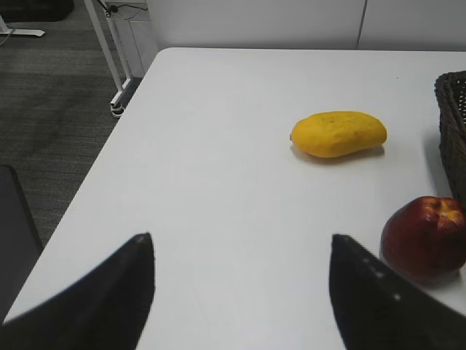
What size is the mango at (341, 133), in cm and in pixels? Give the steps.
Actual size: about 12.1 cm
Edge pixels: (290, 139), (386, 128)
Size in pixels = sqrt((386 - 290)^2 + (139 - 128)^2) = 97 px
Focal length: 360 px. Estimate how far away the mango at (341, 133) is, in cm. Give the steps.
Depth = focal length * actual size / size in pixels = 360 * 12.1 / 97 = 44.9 cm
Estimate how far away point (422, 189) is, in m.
0.43
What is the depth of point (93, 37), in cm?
221.3
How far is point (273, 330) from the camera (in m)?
0.34
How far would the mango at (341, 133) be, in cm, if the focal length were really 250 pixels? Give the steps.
Depth = focal length * actual size / size in pixels = 250 * 12.1 / 97 = 31.2 cm
